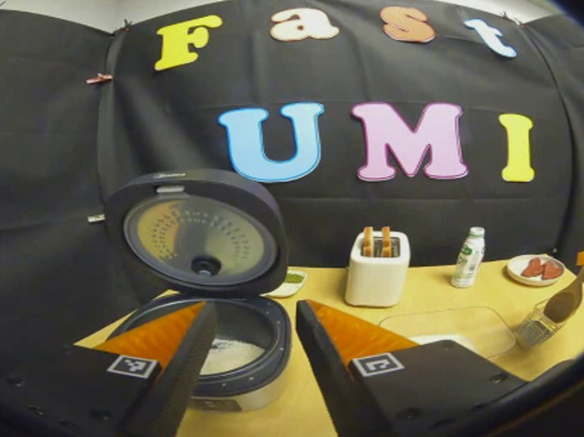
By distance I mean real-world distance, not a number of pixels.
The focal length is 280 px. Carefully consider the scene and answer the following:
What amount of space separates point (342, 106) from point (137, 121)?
70.4 centimetres

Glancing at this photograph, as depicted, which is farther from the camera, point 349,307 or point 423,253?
point 423,253

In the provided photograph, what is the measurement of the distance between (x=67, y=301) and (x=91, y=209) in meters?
0.439

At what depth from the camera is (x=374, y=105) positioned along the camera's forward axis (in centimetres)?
73.3

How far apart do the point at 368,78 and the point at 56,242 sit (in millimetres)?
1240

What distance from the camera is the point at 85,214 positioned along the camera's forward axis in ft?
2.705

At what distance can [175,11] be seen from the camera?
27.09 inches

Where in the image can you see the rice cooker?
(219, 365)

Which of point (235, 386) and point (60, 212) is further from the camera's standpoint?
point (60, 212)

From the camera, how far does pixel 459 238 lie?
2.504 feet

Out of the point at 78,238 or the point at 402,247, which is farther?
the point at 78,238

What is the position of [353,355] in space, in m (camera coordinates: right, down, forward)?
(0.025, 0.059, 0.091)

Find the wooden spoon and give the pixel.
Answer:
[566,300]

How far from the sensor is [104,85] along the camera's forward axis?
2.550ft

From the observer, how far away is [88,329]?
2.674ft

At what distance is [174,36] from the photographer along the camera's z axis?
27.96 inches

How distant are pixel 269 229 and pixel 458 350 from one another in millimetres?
259

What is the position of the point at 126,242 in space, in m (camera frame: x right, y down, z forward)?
(-0.229, 0.044, 0.334)

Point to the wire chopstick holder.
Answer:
[534,326]

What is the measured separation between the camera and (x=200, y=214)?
31.3 centimetres
